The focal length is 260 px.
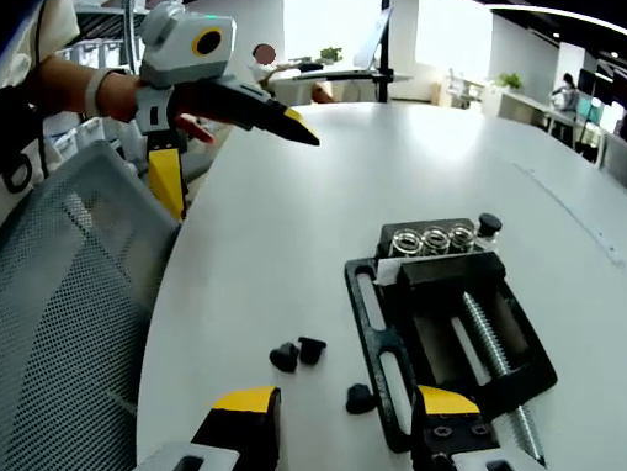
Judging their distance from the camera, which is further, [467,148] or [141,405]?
[467,148]

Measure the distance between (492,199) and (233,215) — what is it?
13.27 inches

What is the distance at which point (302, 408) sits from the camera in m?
0.134

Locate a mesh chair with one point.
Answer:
[46, 323]

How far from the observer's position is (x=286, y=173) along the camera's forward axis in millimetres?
371

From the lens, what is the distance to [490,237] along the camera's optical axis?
15.9 cm

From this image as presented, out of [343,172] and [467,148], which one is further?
[467,148]

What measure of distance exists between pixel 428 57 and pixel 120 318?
5091 mm

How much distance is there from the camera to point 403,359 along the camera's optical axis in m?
0.148

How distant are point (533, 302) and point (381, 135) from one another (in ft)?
1.360

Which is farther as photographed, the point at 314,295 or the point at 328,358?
the point at 314,295

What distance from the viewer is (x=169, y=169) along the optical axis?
0.142 meters

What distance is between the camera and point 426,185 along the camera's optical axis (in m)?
0.324

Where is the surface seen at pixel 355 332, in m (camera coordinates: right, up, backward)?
(0.029, -0.068, -0.173)

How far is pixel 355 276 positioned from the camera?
20.7cm

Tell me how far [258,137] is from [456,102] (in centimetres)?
447.5

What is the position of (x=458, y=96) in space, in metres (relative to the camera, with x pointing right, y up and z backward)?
(2.315, 2.410, -3.444)

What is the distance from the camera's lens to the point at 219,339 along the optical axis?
0.176 m
